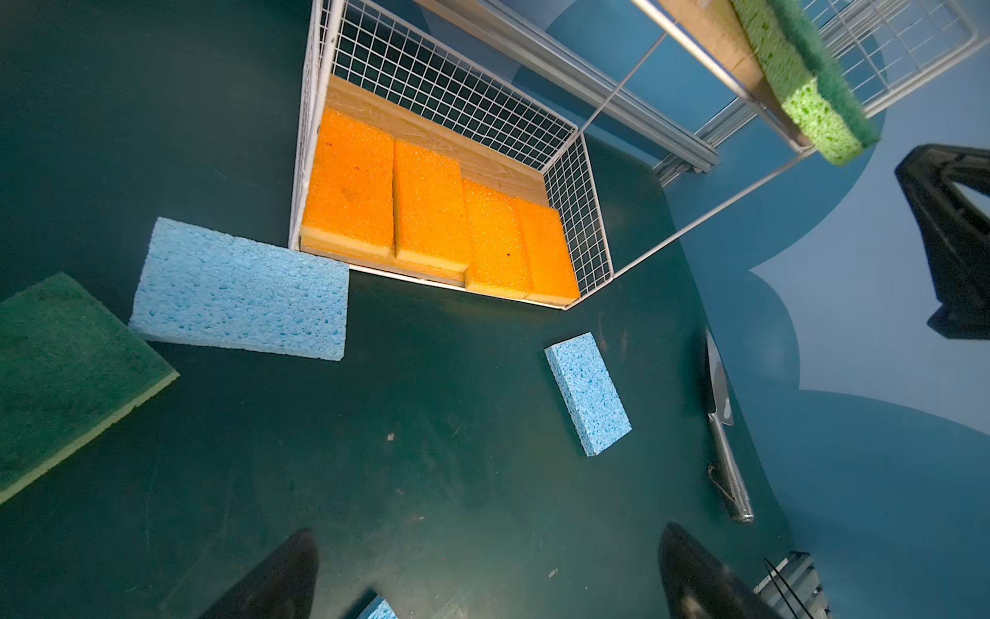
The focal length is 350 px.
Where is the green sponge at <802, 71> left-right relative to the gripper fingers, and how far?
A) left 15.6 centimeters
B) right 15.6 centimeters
B)
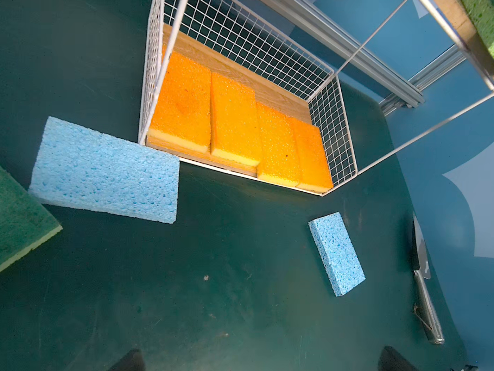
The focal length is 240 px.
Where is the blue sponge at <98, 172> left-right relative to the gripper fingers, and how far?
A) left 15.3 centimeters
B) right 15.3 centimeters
A)
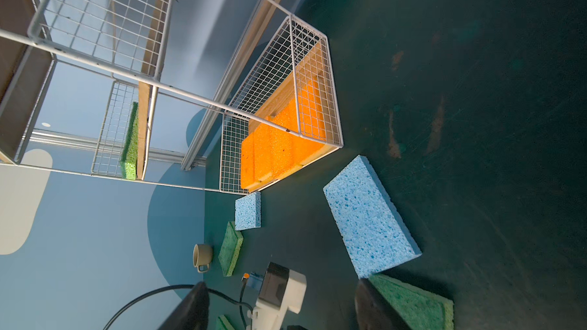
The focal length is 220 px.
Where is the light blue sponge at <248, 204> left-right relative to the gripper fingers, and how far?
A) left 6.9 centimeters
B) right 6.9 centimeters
A)
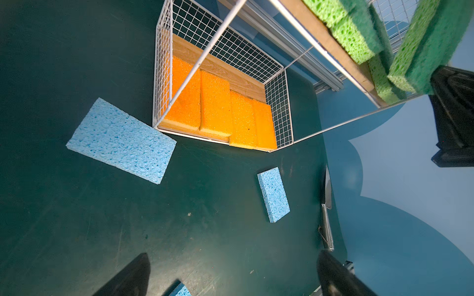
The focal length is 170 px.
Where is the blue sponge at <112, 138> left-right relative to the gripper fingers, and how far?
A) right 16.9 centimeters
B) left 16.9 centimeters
B)
